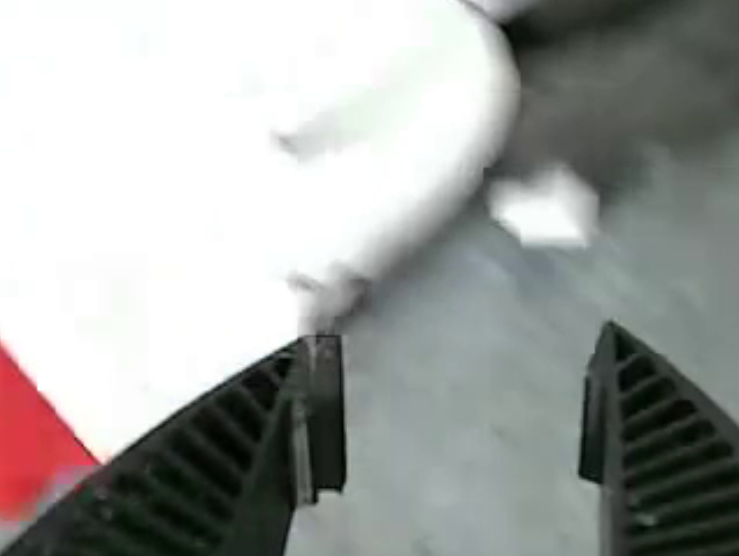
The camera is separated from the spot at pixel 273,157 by 8.1 in.
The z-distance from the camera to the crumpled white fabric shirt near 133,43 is 8.0 in.
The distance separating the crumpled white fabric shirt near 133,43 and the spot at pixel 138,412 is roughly 2.9 in.
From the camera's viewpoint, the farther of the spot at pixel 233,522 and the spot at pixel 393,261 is the spot at pixel 393,261.
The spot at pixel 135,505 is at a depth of 4.0 in.
